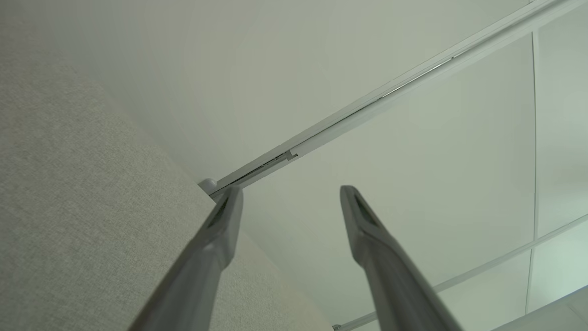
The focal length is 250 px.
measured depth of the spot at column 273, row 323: 390 mm.
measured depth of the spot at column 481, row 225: 1002 mm.
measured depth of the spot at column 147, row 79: 603 mm.
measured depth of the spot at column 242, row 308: 333 mm.
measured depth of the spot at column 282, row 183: 795 mm.
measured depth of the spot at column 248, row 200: 810 mm.
